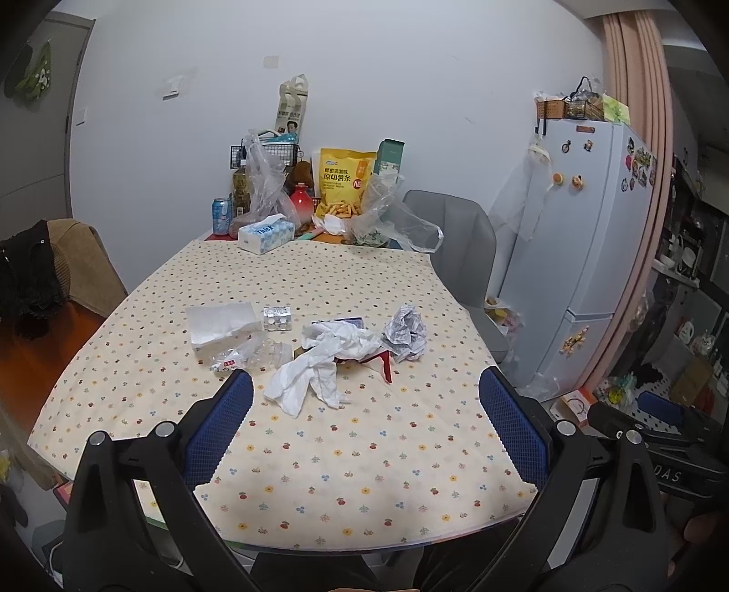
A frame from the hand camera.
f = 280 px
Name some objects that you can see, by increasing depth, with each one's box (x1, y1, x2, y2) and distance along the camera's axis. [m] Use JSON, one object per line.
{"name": "crumpled white tissue", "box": [264, 321, 382, 417], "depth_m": 0.300}
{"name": "crumpled white tissue", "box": [186, 301, 261, 348], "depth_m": 0.309}
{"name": "clear plastic bag", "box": [210, 332, 293, 372], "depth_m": 0.324}
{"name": "crumpled white tissue", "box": [382, 304, 426, 363], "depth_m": 0.385}
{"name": "clear plastic bag", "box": [349, 174, 443, 253], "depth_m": 0.628}
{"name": "tissue pack", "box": [238, 216, 295, 255], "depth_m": 0.649}
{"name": "blue drink can", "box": [212, 197, 232, 235], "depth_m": 0.737}
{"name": "clear plastic bag", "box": [229, 130, 300, 238], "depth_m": 0.791}
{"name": "yellow snack bag", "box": [315, 148, 377, 218], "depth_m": 0.918}
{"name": "crumpled white tissue", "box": [312, 214, 347, 235], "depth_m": 0.929}
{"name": "white refrigerator", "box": [499, 120, 657, 394], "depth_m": 0.989}
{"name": "clear plastic bag", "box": [517, 373, 560, 402], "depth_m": 0.995}
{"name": "green box", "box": [374, 139, 404, 177], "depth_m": 1.055}
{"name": "gray chair", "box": [404, 190, 508, 363], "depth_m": 1.197}
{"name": "clear plastic bag", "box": [488, 143, 553, 294], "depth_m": 1.238}
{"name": "clear plastic bag", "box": [484, 297, 523, 363], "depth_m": 1.318}

